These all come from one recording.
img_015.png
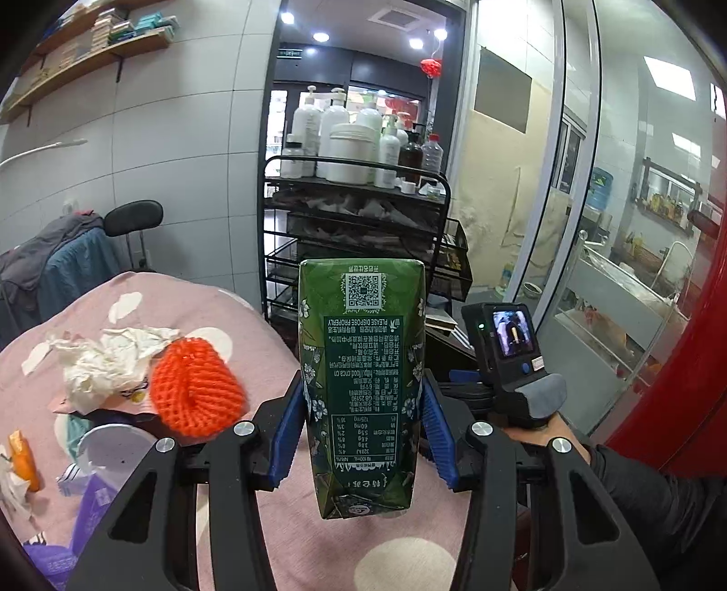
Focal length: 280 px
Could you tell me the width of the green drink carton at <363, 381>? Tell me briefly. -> roughly 4.4 cm
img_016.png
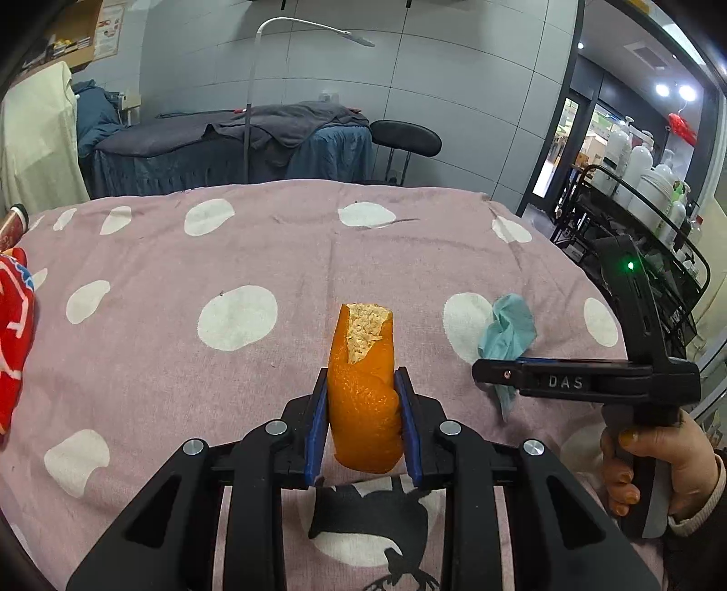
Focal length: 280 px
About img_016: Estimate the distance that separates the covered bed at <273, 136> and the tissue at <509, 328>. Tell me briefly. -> Just about 73.9 cm.
